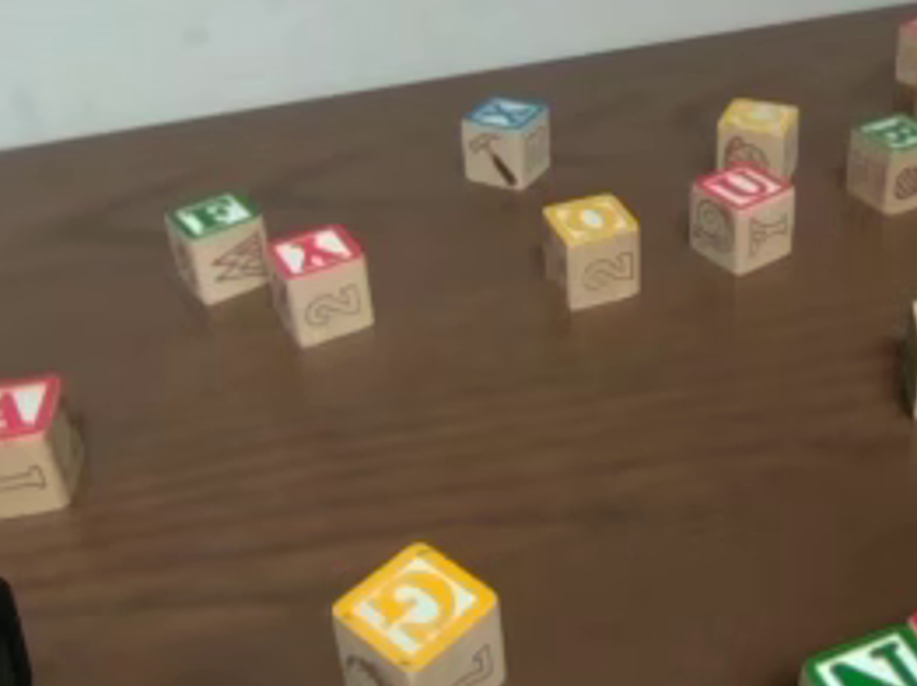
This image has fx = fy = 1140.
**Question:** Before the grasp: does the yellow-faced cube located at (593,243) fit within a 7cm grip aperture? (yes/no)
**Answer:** yes

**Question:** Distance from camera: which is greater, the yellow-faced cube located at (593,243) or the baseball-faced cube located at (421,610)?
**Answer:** the yellow-faced cube

